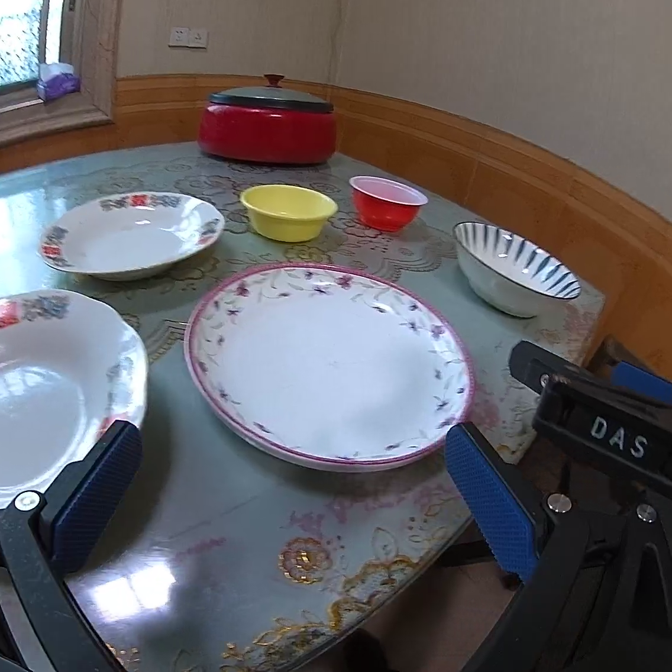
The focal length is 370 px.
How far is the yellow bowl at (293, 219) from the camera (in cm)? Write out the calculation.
Real size ≈ 9.3 cm
Edges: (245, 207), (327, 219)
Size in pixels = √((327 − 245)² + (219 − 207)²) = 83 px
Distance from the camera = focal length × real size / size in pixels = 370 × 9.3 / 83 = 41.5 cm
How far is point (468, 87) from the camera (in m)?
1.112
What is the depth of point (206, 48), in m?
1.197
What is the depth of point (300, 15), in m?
1.303
